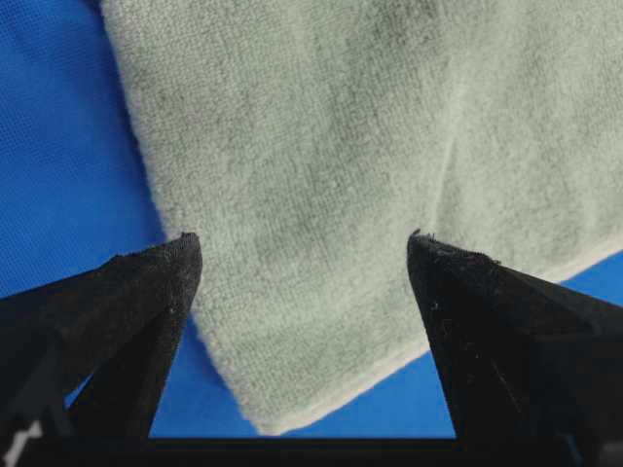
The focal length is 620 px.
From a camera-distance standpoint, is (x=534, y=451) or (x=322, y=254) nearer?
(x=534, y=451)

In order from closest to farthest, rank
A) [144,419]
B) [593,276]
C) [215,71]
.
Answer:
[144,419] → [215,71] → [593,276]

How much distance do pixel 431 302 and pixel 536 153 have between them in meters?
0.16

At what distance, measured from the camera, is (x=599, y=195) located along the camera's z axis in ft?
0.93

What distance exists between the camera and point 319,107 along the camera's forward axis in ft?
0.77

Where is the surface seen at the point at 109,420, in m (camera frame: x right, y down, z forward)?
(-0.038, 0.038, 0.124)

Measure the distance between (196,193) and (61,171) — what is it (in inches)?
1.83

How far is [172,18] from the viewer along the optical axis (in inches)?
8.34

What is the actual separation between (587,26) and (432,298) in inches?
7.61

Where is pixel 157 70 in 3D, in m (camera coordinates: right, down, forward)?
(-0.049, -0.055, 0.212)

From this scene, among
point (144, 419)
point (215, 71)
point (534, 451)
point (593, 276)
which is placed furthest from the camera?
point (593, 276)

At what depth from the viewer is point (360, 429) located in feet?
0.94

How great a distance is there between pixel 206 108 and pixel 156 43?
0.03m

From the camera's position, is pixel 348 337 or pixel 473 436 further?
pixel 348 337

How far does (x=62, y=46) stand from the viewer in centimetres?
20.8

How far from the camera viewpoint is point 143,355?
5.33 inches

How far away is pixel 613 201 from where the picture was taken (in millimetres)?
286

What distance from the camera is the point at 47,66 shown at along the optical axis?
208 mm

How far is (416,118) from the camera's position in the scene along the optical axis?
24.0cm

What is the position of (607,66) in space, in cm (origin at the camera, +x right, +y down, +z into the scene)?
(13.9, -7.4, 27.9)

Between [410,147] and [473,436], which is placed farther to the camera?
[410,147]

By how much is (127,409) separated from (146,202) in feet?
0.37
